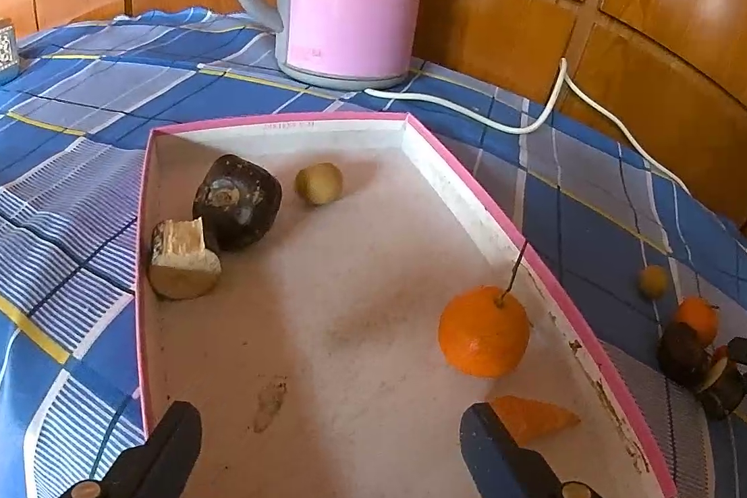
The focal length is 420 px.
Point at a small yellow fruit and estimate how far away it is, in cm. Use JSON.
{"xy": [318, 183], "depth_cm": 23.0}
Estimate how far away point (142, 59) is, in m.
0.410
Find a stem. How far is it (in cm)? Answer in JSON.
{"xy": [501, 298], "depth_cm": 16.3}
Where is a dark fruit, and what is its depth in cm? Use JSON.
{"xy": [237, 201], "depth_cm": 19.9}
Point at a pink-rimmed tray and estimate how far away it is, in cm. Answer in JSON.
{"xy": [474, 201], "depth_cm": 23.3}
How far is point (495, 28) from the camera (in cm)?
42.0
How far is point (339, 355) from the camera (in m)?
0.179
